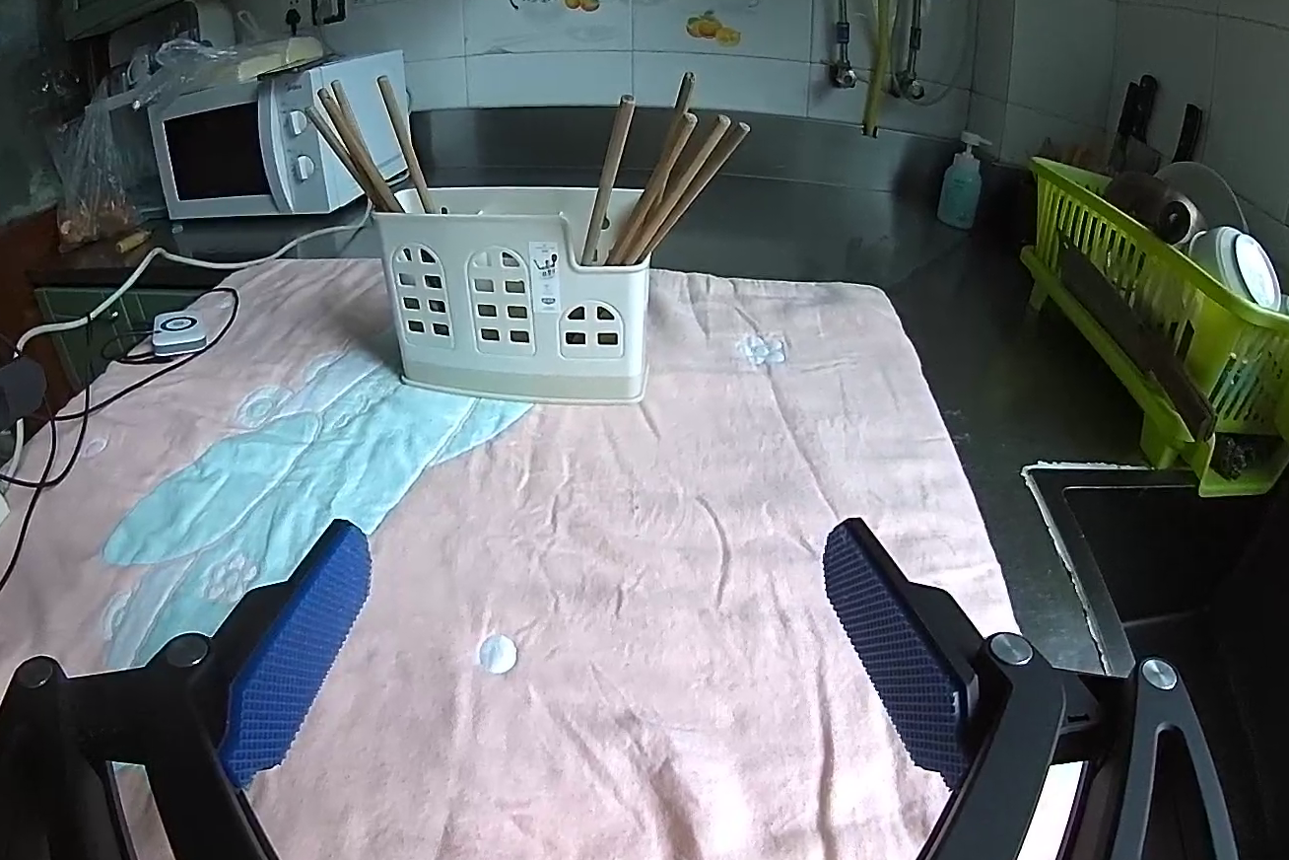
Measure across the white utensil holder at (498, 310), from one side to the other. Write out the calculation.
Actual size ~ 15.8 cm
Edges: (511, 187), (511, 398)
Apparent size = 398 - 187 = 211 px
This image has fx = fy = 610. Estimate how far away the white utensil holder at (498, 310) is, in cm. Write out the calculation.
Distance = focal length * actual size / apparent size = 610 * 15.8 / 211 = 45.7 cm
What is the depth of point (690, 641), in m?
0.274
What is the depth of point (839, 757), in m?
0.211
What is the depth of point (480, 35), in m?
1.052
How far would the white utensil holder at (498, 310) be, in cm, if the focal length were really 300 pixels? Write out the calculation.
Distance = focal length * actual size / apparent size = 300 * 15.8 / 211 = 22.5 cm
